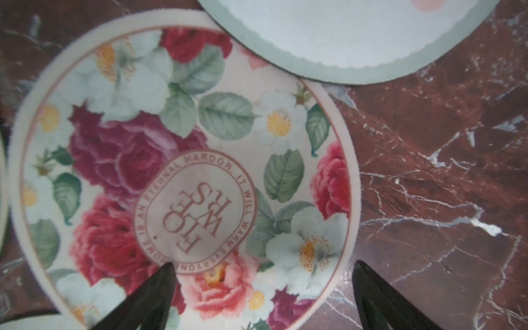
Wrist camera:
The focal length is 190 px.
[request] Gripper aimed at the rose coaster near column 183, row 171, within 30 millimetres?
(A) No (B) Yes
[reply] A
